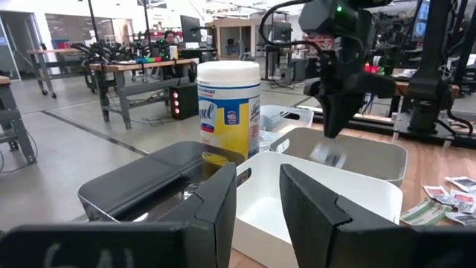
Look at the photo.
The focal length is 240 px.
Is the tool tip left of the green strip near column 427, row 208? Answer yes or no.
yes
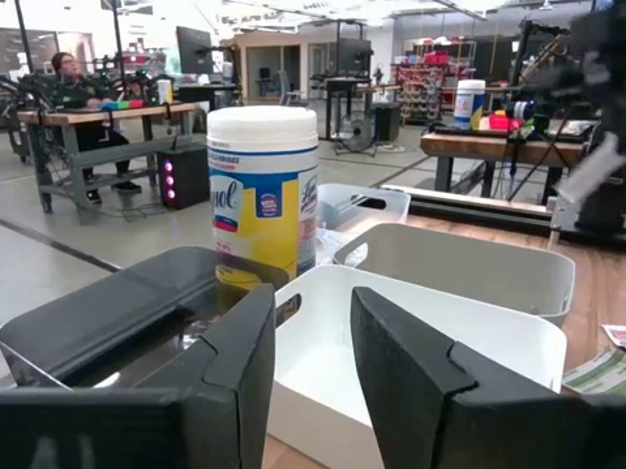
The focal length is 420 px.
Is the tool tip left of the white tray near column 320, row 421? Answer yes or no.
yes
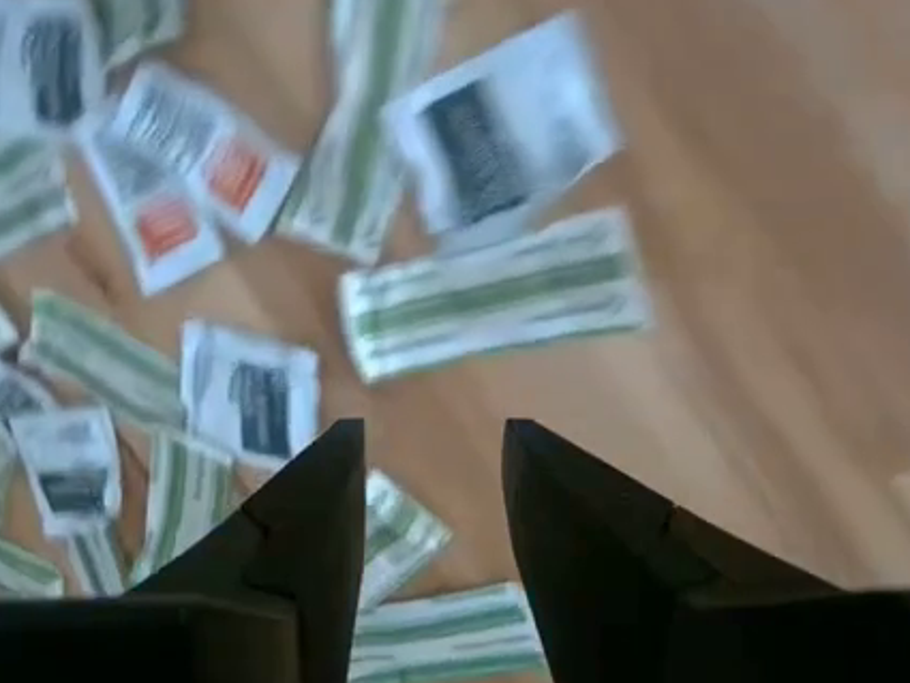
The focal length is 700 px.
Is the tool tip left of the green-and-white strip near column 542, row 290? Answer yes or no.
yes
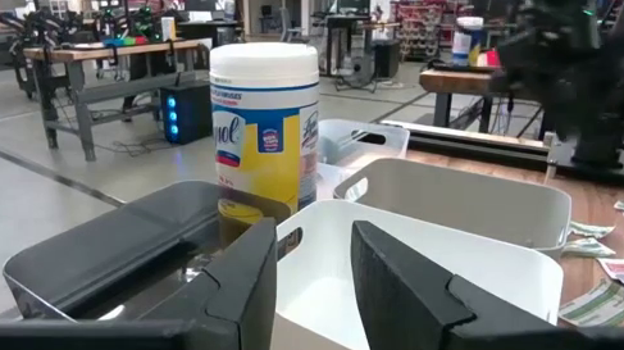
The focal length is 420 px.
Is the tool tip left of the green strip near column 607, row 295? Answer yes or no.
yes
